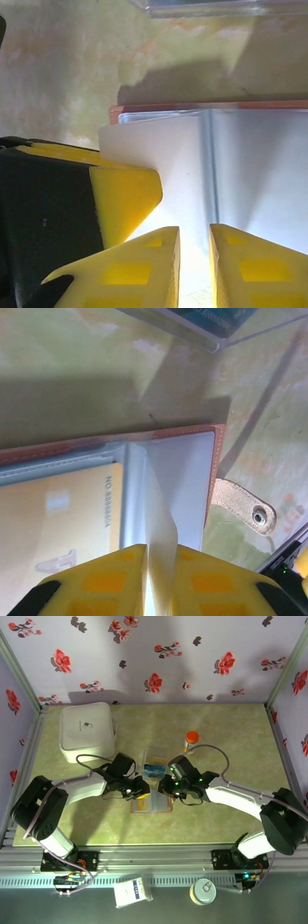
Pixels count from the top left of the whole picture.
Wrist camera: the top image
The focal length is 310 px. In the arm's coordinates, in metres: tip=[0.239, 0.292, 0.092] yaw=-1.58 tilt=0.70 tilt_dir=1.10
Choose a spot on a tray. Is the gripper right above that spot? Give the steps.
Tray: pixel (234, 8)
Where the gripper would land: (278, 179)
Gap right in the image ≈ -0.028 m
Gap up in the image ≈ 0.084 m
Image right, in the arm's axes = (cos(yaw), sin(yaw)) = (cos(-1.58), sin(-1.58)) = (-0.009, -1.000)
Image up, in the arm's axes = (-sin(yaw), cos(yaw)) = (1.000, -0.009)
Move = gap right × image right + gap up × image up = -0.028 × (-0.009, -1.000) + 0.084 × (1.000, -0.009) = (0.084, 0.027) m
New position = tip + move = (0.239, 0.292) + (0.084, 0.027) = (0.323, 0.319) m
Distance to move = √(0.084² + 0.027²) = 0.088 m
Lined up (within 0.02 m)? 0.088 ≥ 0.02, so no
